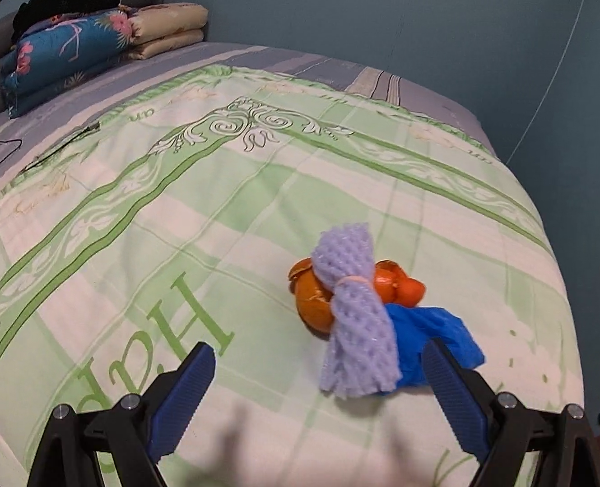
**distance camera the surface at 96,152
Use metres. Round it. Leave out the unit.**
0.35

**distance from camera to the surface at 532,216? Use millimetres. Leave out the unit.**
380

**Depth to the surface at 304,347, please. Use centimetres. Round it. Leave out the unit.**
20

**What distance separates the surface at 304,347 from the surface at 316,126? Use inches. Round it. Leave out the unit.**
15

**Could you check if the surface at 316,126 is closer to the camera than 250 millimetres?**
No

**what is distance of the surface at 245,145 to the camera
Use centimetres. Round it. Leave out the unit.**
39

